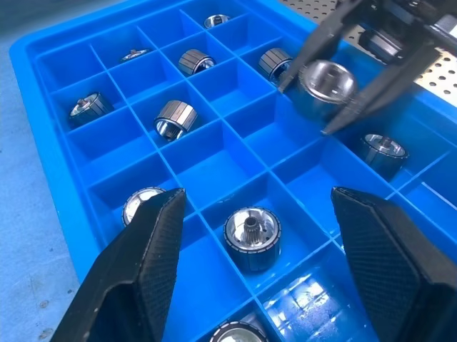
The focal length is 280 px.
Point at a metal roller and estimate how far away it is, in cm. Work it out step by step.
Location: (176, 117)
Edges: (163, 137), (186, 103)
Size in pixels = sqrt((186 - 163)^2 + (137 - 103)^2) = 41 px
Actual size: about 3.2 cm
Depth = focal length * actual size / size in pixels = 280 * 3.2 / 41 = 21.9 cm
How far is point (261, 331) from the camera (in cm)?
14.1
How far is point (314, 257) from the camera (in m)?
0.16
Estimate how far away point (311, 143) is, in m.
0.19
